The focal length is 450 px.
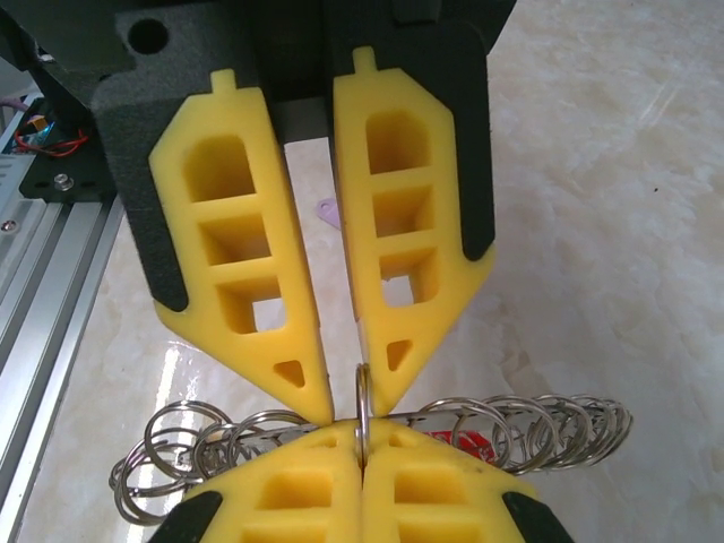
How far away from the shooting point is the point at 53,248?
31.9cm

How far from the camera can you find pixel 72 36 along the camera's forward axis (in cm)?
7.6

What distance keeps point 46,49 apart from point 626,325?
0.330 m

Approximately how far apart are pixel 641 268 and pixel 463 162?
31.2 centimetres

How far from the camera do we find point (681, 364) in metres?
0.283

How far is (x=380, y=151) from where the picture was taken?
0.278ft

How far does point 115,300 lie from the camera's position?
0.295 m

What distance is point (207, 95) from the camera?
0.071 meters

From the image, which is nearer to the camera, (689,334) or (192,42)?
(192,42)

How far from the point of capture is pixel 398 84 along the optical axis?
74mm

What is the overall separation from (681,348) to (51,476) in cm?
38.3

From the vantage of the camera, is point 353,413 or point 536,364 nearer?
point 353,413

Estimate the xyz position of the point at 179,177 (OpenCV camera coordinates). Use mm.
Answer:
(-30, -16, 72)

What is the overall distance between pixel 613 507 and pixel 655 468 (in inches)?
1.40

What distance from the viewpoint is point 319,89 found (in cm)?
10.9

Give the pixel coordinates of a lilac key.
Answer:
(329, 210)

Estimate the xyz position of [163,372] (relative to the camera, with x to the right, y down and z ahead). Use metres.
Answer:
(-0.120, 0.058, 0.268)

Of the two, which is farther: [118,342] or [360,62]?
[118,342]
